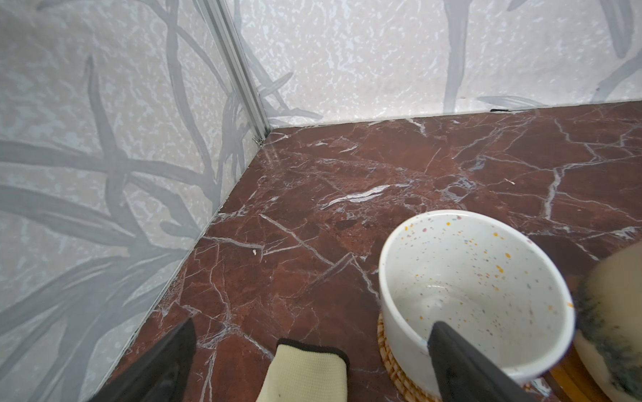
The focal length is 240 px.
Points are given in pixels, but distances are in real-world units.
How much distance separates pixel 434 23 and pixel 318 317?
42.8cm

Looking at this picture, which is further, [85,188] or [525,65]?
[525,65]

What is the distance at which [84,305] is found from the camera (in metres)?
0.274

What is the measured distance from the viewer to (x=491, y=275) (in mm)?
174

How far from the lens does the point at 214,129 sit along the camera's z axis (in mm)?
453

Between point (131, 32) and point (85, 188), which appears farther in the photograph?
point (131, 32)

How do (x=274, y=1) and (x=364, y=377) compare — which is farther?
(x=274, y=1)

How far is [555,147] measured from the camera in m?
0.323

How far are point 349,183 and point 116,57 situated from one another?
0.339m

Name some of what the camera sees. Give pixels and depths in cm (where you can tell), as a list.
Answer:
- orange rattan coaster (398,372)
- white cup (472,282): 19.7 cm

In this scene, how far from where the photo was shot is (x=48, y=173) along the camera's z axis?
9.47 inches

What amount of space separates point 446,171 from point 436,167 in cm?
1.3

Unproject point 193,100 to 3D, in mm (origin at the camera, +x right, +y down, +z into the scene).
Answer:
(-220, -161, 407)

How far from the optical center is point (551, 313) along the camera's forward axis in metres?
0.124

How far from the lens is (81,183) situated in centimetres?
26.7

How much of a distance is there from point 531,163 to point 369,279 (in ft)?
0.830

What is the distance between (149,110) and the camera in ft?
1.108

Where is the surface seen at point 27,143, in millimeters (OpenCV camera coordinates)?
(-287, -53, 225)
